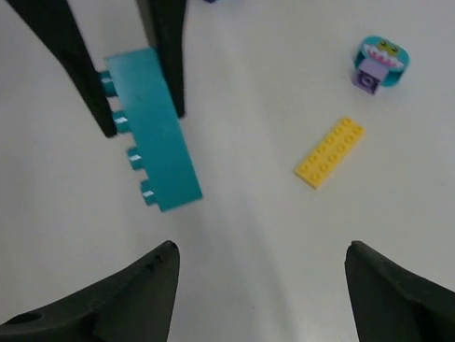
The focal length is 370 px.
**Question:** How far would my fingertips travel in a straight line to get to the yellow lego at (329, 153)? Report lengths in cm.
**Answer:** Roughly 28.9 cm.

**Question:** Along the gripper's pointing direction, how far is the fingertip plane from the purple brick at (370, 74)? Report lengths in cm.
**Answer:** Looks like 31.0 cm.

**Question:** Is the purple brick at (370, 74) to the gripper's left or to its right?
**Answer:** My answer: right.

